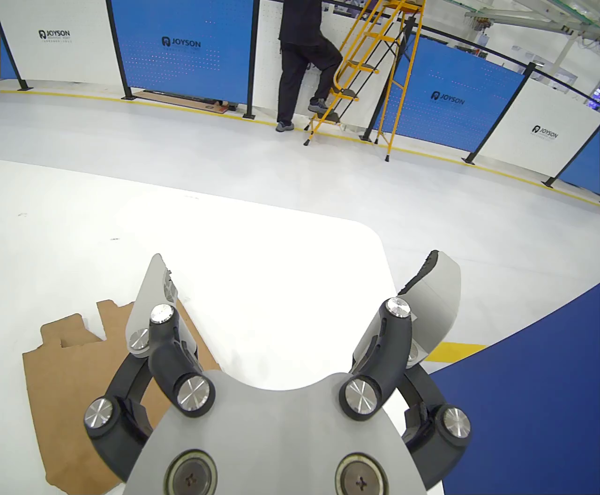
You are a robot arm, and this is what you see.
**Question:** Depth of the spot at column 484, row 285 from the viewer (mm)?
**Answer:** around 1352 mm

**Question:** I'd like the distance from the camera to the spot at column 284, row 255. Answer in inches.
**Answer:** around 14.2 in

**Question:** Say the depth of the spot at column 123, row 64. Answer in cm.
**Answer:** around 222.5 cm

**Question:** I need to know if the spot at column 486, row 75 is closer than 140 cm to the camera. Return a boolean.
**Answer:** false

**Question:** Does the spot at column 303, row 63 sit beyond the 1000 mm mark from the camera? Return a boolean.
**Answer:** true

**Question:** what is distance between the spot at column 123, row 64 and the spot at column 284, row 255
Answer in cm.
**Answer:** around 311.3 cm

